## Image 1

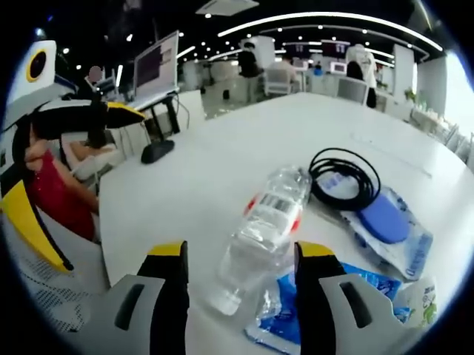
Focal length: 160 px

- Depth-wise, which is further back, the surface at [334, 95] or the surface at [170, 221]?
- The surface at [334, 95], it's more distant.
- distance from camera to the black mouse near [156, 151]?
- Estimated at 34.0cm.
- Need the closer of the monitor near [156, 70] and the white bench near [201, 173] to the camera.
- The white bench is nearer the lens.
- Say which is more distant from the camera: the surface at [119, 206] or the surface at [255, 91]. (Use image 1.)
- It's the surface at [255, 91].
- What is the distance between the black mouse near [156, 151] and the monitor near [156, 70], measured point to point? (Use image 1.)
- Around 40.2cm.
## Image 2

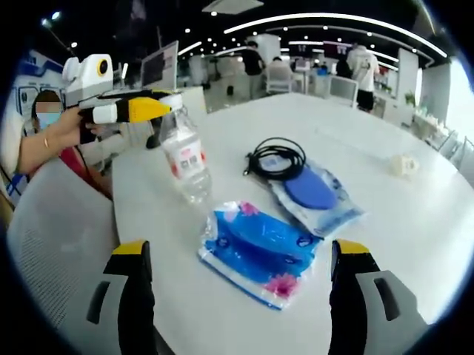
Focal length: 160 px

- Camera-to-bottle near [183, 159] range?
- Roughly 20.2cm.
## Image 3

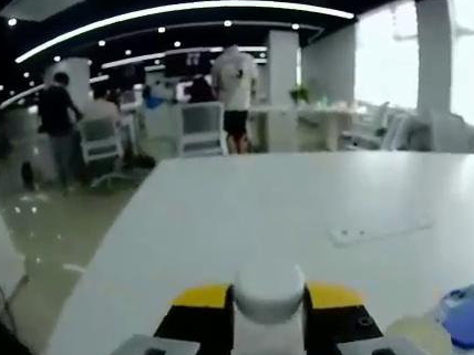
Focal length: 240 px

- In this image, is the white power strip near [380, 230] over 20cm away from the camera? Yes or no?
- yes
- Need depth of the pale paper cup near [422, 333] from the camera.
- 12.0cm from the camera.
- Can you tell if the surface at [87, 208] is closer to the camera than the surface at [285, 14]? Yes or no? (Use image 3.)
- yes
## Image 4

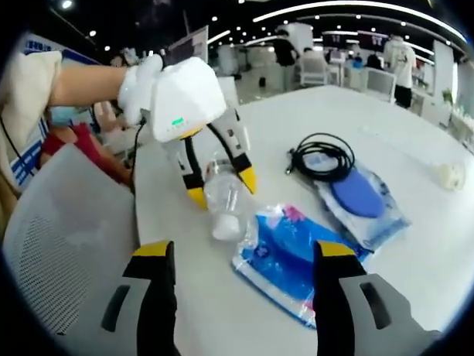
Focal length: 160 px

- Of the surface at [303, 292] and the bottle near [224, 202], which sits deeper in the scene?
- The bottle near [224, 202] is the more distant one.
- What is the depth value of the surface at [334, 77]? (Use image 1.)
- It's about 157.1cm away.
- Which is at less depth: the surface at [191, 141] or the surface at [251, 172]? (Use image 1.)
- The surface at [251, 172].
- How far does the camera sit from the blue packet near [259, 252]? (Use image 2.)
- Maybe 15.7cm.
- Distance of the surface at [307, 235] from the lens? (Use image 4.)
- Roughly 16.1cm.
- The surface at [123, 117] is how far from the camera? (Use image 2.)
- Roughly 13.2cm.
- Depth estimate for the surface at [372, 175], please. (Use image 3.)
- Close to 67.6cm.
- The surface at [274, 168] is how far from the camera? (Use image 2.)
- 30.4cm from the camera.
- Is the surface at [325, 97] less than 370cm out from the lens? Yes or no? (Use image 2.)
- yes
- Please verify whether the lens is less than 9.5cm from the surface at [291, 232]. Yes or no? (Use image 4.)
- no
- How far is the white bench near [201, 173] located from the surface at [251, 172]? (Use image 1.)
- 9.0cm or so.
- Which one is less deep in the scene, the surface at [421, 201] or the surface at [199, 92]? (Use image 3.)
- Should be the surface at [421, 201].
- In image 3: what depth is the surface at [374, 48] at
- That's 313.0cm.
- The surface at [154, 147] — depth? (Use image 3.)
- About 402.7cm from the camera.
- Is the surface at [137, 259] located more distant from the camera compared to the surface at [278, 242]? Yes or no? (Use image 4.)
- no
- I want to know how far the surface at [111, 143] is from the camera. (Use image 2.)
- Depth: 113.1cm.
